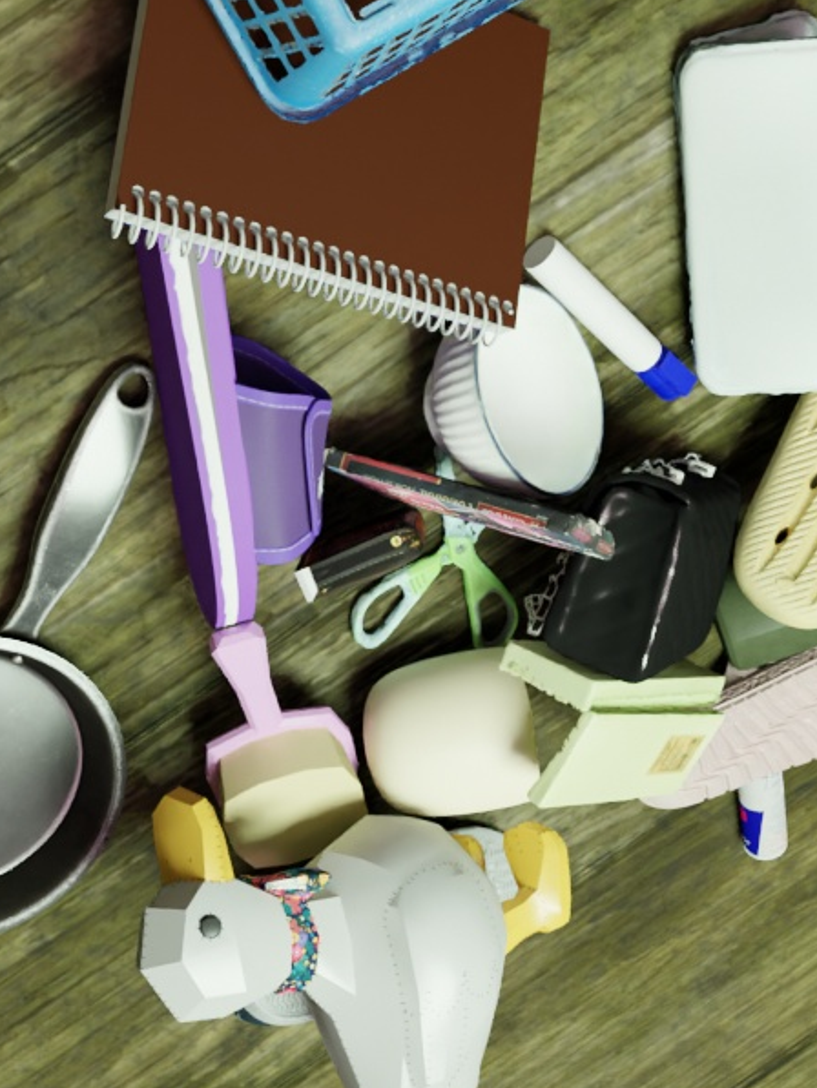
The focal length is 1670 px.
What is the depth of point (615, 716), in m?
0.987
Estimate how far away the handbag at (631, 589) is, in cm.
99.3
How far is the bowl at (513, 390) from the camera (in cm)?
92.6
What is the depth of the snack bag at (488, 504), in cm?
91.3
